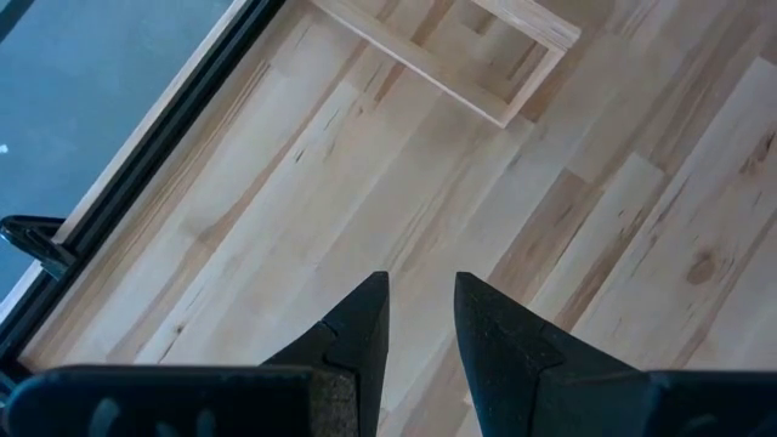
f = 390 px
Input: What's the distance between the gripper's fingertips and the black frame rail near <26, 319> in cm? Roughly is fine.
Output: 44
